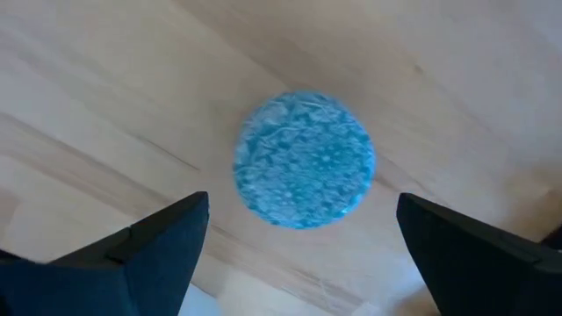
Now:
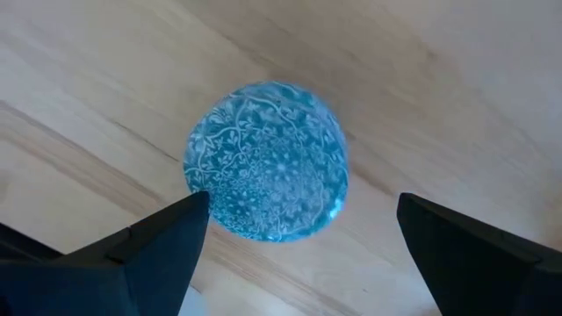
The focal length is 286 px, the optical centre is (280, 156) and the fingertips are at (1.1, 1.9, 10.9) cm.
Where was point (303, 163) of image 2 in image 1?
[343, 153]
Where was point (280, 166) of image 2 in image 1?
[325, 157]
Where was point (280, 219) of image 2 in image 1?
[321, 205]
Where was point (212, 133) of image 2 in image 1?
[267, 134]
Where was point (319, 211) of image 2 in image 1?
[352, 194]
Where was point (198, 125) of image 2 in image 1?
[253, 128]
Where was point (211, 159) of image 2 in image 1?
[265, 157]
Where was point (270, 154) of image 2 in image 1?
[317, 148]
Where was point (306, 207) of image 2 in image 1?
[342, 192]
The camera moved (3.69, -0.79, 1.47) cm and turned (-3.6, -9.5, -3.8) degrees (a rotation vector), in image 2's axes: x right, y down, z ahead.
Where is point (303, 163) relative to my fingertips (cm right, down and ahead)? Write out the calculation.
Match in image 1: (343, 153)
Lens distortion: small
Without the rotation = (343, 153) rotated by (3.6, 9.5, 3.8) degrees = (396, 140)
Disparity in x = 396 - 303 = 93 px
Pixels from centre = 396 - 280 = 116 px
Depth = (focal length * move right - pixels from centre * move ahead) / disparity = (286 * 3.69 - 116 * 1.47) / 93 = (1055.34 - 170.52) / 93 = 884.82 / 93 = 9.5 cm
Right of the camera = (x - centre x) * depth / focal length = (303 - 280) * 9.5 / 286 = 0.8 cm
Down from the camera = (y - centre y) * depth / focal length = (163 - 156) * 9.5 / 286 = 0.2 cm
From the fingertips = (right, down, depth) - fingertips = (0.8, 0.2, 9.5) - (1.1, 1.9, 10.9) = (-0.3, -1.7, -1.4) cm
Between the fingers? no
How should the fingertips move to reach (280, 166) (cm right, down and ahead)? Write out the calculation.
Match in image 1: (325, 157)
Lens distortion: small
Without the rotation = (325, 157) rotated by (3.6, 9.5, 3.8) degrees = (376, 143)
Disparity in x = 376 - 280 = 96 px
Pixels from centre = 376 - 280 = 96 px
Depth = (focal length * move right - pixels from centre * move ahead) / disparity = (286 * 3.69 - 96 * 1.47) / 96 = (1055.34 - 141.12) / 96 = 914.22 / 96 = 9.5 cm
Right of the camera = (x - centre x) * depth / focal length = (280 - 280) * 9.5 / 286 = 0.0 cm
Down from the camera = (y - centre y) * depth / focal length = (166 - 156) * 9.5 / 286 = 0.3 cm
From the fingertips = (right, down, depth) - fingertips = (0.0, 0.3, 9.5) - (1.1, 1.9, 10.9) = (-1.1, -1.6, -1.4) cm
Between the fingers? no
